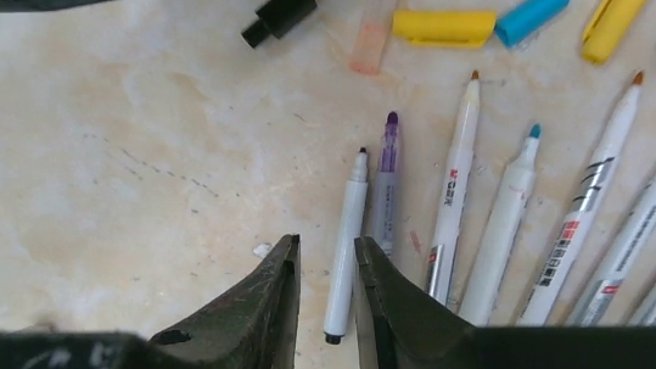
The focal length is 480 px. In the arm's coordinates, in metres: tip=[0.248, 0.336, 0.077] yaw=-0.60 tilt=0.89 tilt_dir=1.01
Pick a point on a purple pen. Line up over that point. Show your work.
Purple pen: pixel (385, 188)
Going straight down, the gripper lands at: (337, 228)
Error right in the image ≈ 0.020 m
Error up in the image ≈ 0.017 m
Image right, in the arm's axes = (cos(yaw), sin(yaw)) = (cos(-0.60), sin(-0.60)) = (0.825, -0.565)
Image up, in the arm's axes = (-sin(yaw), cos(yaw)) = (0.565, 0.825)
Move = error right · image right + error up · image up = 0.020 · (0.825, -0.565) + 0.017 · (0.565, 0.825) = (0.026, 0.003) m
Goal = tip + move = (0.248, 0.336) + (0.026, 0.003) = (0.274, 0.339) m
Distance to move = √(0.026² + 0.003²) = 0.026 m
Lined up before moving (within 0.02 m)? 0.026 ≥ 0.02, so no
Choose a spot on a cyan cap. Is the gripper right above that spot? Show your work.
Cyan cap: pixel (539, 9)
Going straight down, the gripper lands at: (337, 228)
Error right in the image ≈ 0.082 m
Error up in the image ≈ 0.090 m
Image right, in the arm's axes = (cos(yaw), sin(yaw)) = (cos(-0.60), sin(-0.60)) = (0.825, -0.565)
Image up, in the arm's axes = (-sin(yaw), cos(yaw)) = (0.565, 0.825)
Move = error right · image right + error up · image up = 0.082 · (0.825, -0.565) + 0.090 · (0.565, 0.825) = (0.118, 0.028) m
Goal = tip + move = (0.248, 0.336) + (0.118, 0.028) = (0.366, 0.364) m
Distance to move = √(0.118² + 0.028²) = 0.121 m
Lined up (within 0.02 m)? 0.121 ≥ 0.02, so no
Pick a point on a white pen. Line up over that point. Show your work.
White pen: pixel (637, 230)
Going straight down, the gripper lands at: (337, 228)
Error right in the image ≈ 0.123 m
Error up in the image ≈ 0.001 m
Image right, in the arm's axes = (cos(yaw), sin(yaw)) = (cos(-0.60), sin(-0.60)) = (0.825, -0.565)
Image up, in the arm's axes = (-sin(yaw), cos(yaw)) = (0.565, 0.825)
Move = error right · image right + error up · image up = 0.123 · (0.825, -0.565) + 0.001 · (0.565, 0.825) = (0.102, -0.069) m
Goal = tip + move = (0.248, 0.336) + (0.102, -0.069) = (0.350, 0.267) m
Distance to move = √(0.102² + (-0.069)²) = 0.123 m
Lined up before moving (within 0.02 m)? 0.123 ≥ 0.02, so no
